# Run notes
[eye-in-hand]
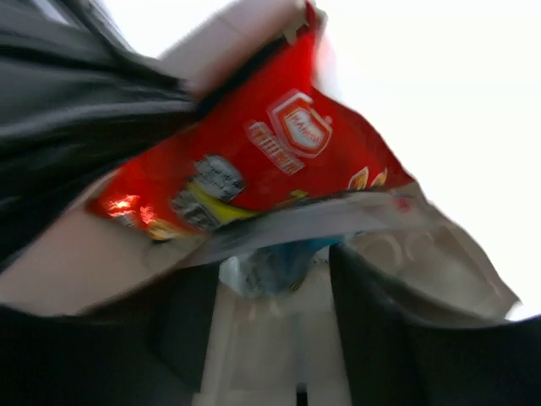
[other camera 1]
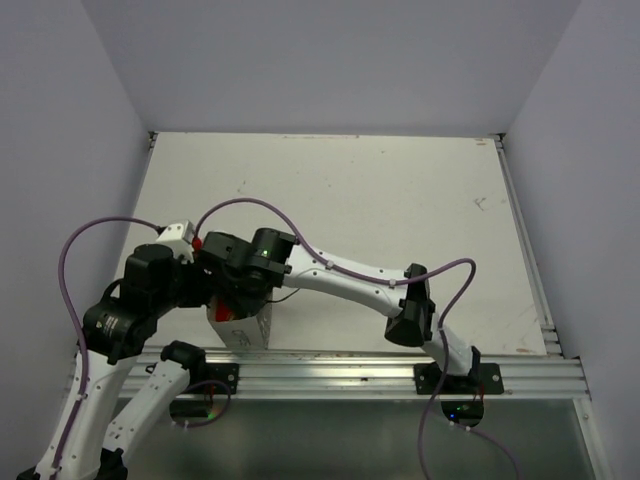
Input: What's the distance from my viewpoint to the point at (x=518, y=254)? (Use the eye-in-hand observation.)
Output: 33.3 centimetres.
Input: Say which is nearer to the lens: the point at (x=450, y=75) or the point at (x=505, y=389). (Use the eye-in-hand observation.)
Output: The point at (x=505, y=389).
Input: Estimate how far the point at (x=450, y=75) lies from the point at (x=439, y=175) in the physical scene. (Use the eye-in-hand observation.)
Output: 8.7 centimetres.
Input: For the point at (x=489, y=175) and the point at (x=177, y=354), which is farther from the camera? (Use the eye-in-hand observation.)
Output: The point at (x=489, y=175).
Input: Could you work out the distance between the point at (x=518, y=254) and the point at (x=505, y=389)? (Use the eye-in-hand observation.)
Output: 36.4 centimetres.
